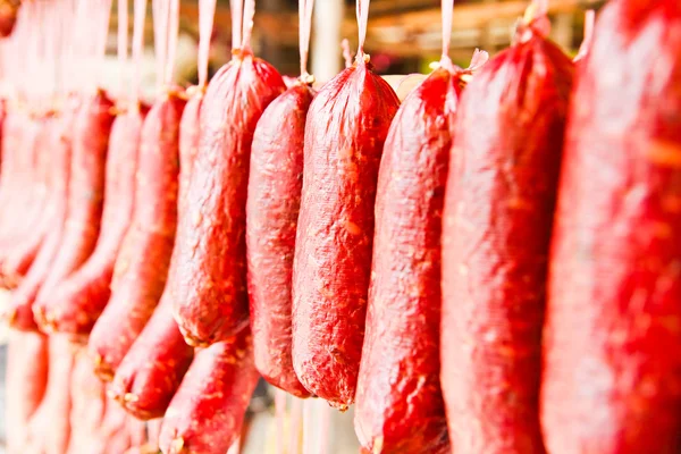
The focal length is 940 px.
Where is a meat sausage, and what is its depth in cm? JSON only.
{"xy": [337, 230], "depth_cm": 54.0}
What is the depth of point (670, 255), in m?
0.401
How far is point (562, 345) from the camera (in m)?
0.425
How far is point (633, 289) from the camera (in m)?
0.405
